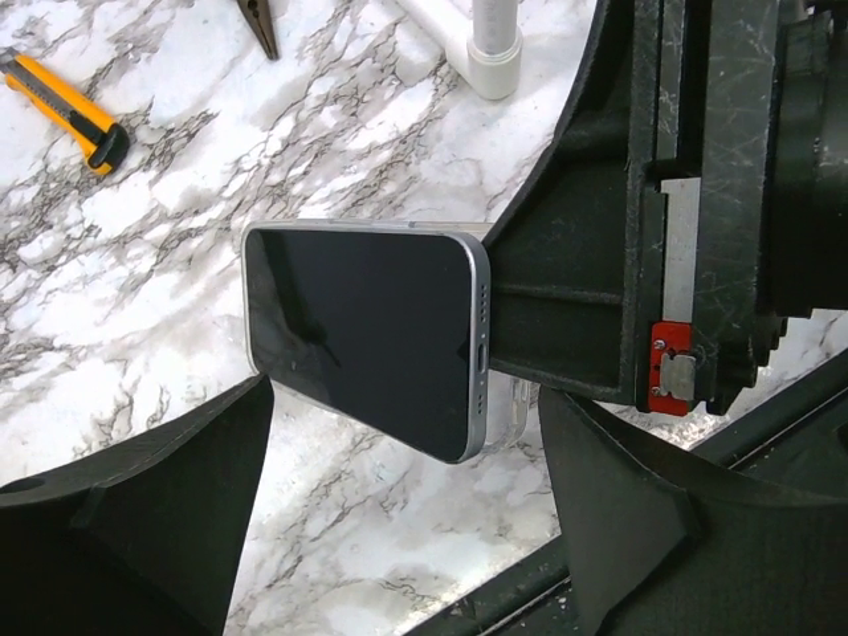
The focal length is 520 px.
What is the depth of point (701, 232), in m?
0.10
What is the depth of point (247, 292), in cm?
23.8
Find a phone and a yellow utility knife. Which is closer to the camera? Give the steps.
Phone: pixel (366, 317), depth: about 17.8 cm
Yellow utility knife: pixel (101, 138), depth: about 37.5 cm
Compare the depths: 17.8 < 37.5
Answer: phone
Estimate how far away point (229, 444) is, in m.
0.12
